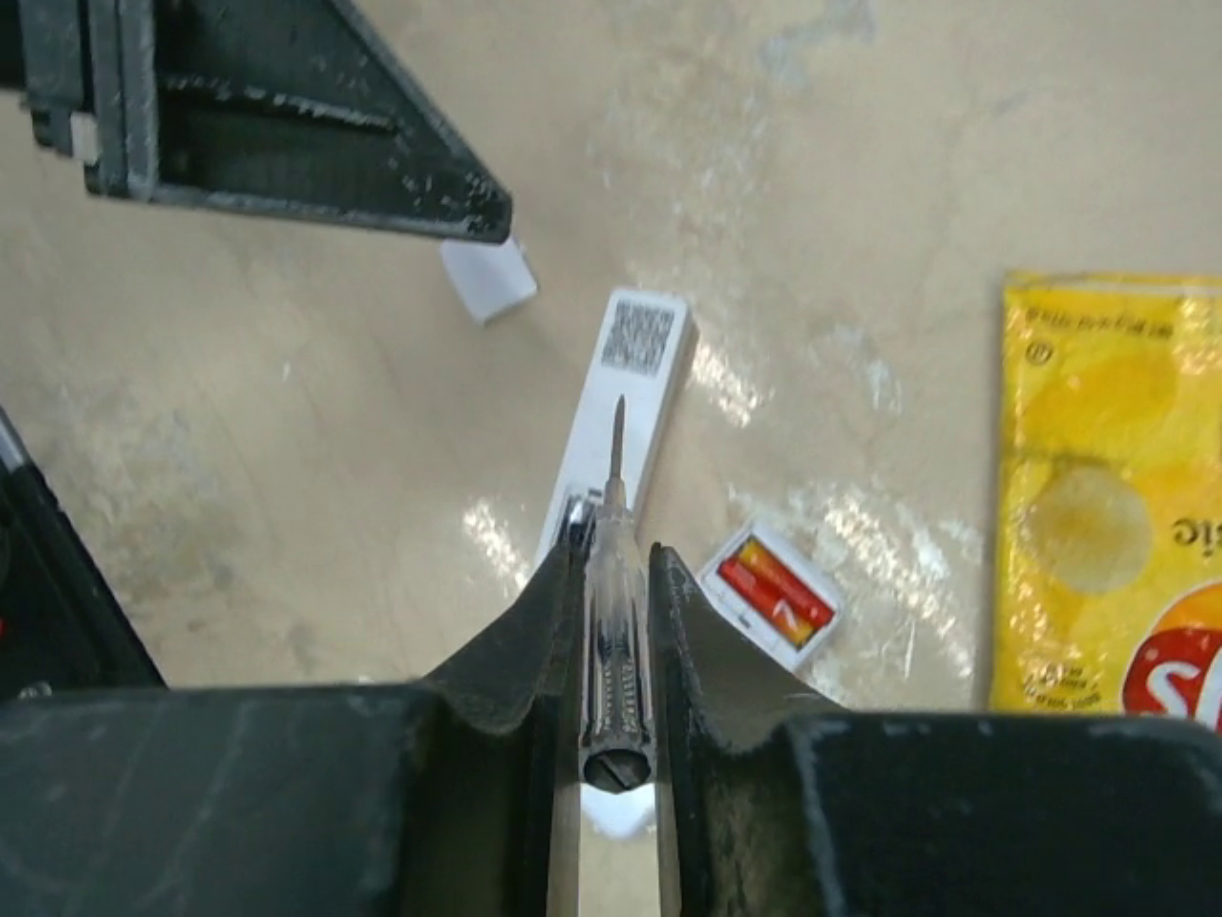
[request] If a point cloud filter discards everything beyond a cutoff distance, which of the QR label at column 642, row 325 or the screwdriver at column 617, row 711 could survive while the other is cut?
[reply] the screwdriver
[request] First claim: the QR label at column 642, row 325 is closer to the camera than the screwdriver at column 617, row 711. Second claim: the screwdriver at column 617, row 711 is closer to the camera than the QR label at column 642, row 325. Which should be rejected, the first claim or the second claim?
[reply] the first claim
